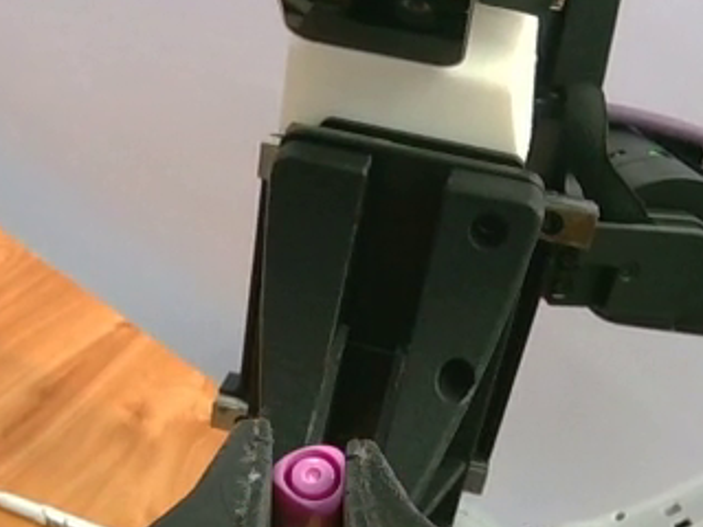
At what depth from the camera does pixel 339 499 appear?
4.93 inches

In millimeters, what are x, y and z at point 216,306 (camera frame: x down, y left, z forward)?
(37, 117, 735)

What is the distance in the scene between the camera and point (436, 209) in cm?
19.7

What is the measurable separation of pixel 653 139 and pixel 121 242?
1.670 feet

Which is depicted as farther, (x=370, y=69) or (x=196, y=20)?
(x=196, y=20)

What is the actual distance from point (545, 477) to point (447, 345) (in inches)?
23.98

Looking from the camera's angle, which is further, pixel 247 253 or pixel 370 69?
pixel 247 253

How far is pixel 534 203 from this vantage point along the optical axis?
0.185m

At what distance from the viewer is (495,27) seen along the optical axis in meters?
0.195

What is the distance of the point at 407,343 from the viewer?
0.632 ft

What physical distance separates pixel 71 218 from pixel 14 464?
0.986 ft

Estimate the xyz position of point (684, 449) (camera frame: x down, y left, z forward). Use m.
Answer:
(0.158, -0.282, 0.727)

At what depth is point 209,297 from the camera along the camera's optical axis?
0.735 m

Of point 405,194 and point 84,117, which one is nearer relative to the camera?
point 405,194

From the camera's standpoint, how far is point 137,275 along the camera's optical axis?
0.736 meters

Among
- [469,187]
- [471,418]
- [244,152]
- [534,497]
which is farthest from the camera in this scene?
[534,497]

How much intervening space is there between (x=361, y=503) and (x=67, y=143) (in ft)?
2.183

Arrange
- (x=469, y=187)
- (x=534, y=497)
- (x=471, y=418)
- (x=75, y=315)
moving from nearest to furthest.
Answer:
(x=469, y=187) < (x=471, y=418) < (x=75, y=315) < (x=534, y=497)

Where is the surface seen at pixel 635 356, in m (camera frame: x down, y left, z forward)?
(0.077, -0.233, 0.711)

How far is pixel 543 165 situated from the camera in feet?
0.932

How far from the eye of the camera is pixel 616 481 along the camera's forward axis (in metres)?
0.742

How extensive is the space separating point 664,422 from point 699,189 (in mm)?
490

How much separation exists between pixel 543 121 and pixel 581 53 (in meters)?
0.023
